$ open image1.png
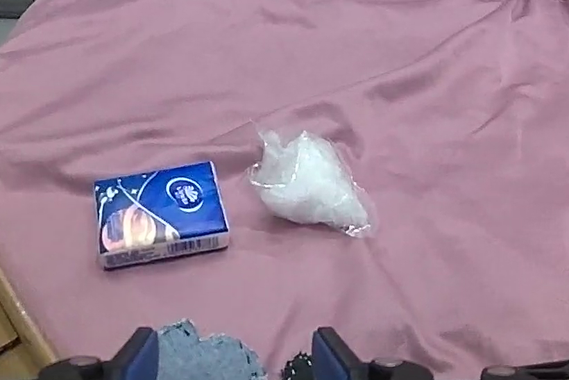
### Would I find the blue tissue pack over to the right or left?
Left.

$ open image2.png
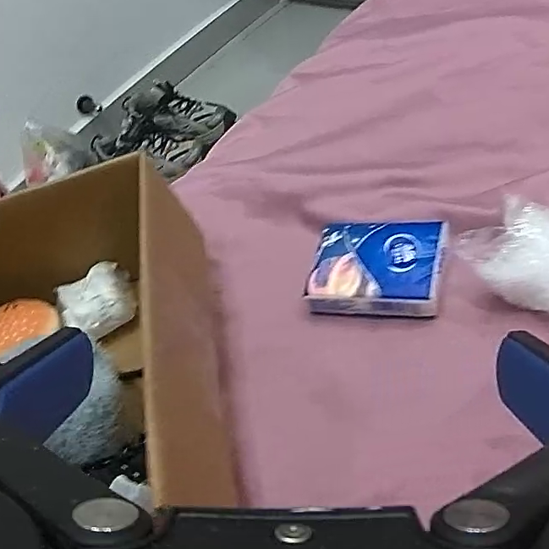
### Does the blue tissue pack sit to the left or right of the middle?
Right.

